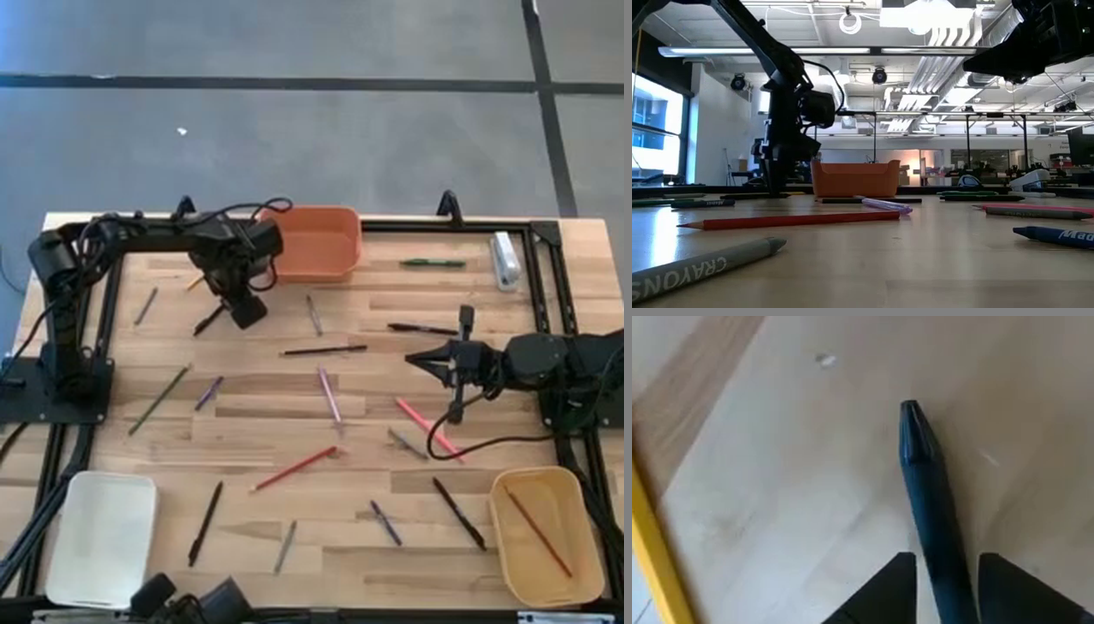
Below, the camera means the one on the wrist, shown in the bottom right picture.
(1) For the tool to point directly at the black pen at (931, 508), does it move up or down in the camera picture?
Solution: Move up in the image.
